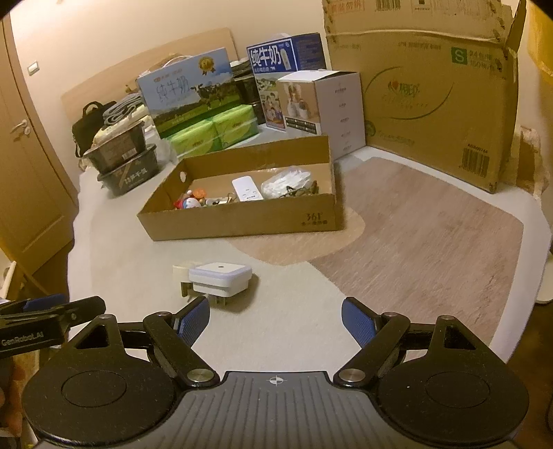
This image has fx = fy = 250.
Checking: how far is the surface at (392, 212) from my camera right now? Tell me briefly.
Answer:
Approximately 369 mm.
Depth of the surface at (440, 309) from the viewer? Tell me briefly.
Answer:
Approximately 240 mm.
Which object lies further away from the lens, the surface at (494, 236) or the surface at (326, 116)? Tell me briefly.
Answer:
The surface at (326, 116) is further.
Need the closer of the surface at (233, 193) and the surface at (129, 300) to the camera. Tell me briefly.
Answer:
Closer: the surface at (129, 300)
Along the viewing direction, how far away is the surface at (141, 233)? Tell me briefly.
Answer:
Around 474 mm.
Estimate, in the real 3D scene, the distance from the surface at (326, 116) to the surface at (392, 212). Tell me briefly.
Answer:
Looks like 229 mm.
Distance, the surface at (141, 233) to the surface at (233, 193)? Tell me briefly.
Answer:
Around 205 mm.
